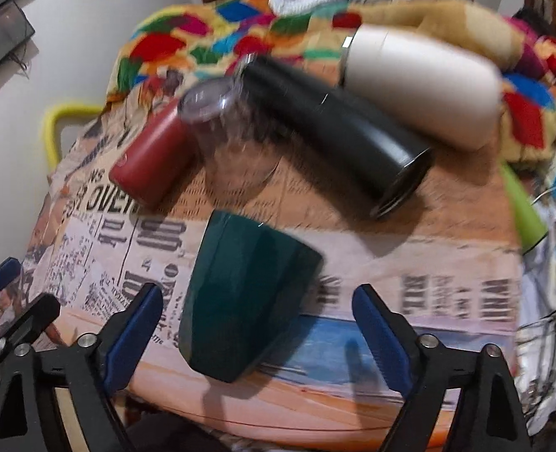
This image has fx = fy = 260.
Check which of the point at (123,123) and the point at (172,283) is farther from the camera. the point at (123,123)
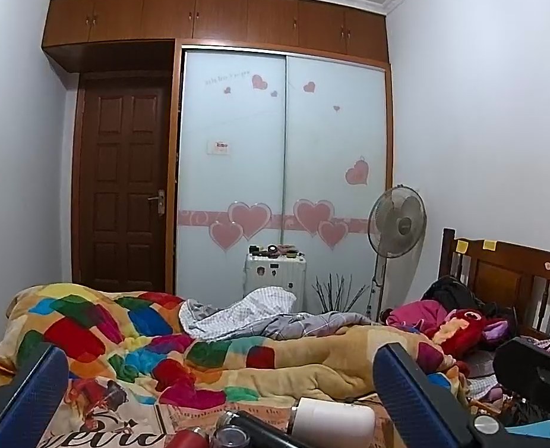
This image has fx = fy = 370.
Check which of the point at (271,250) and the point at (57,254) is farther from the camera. the point at (57,254)
